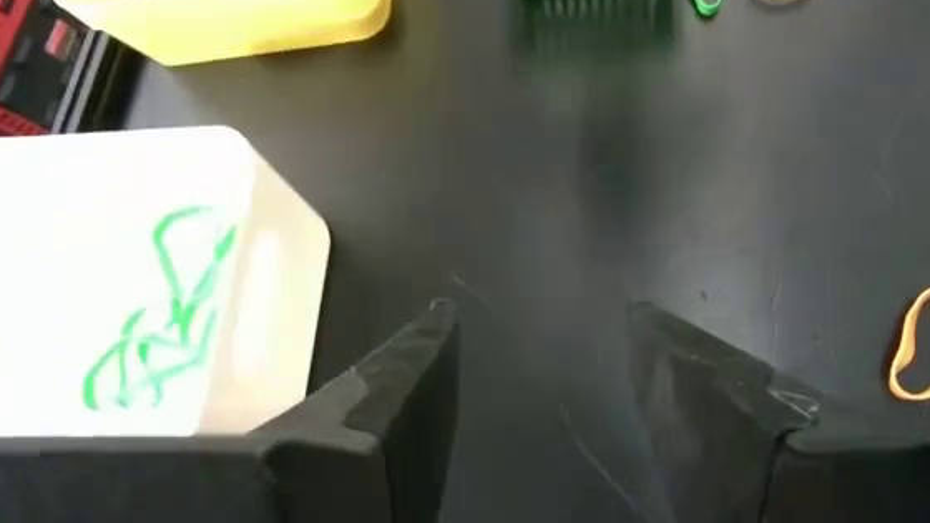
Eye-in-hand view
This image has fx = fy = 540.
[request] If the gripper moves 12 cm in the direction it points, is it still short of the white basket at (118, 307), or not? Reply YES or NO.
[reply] YES
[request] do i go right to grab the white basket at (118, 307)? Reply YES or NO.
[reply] NO
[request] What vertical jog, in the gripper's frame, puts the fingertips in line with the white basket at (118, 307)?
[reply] down by 8.6 cm
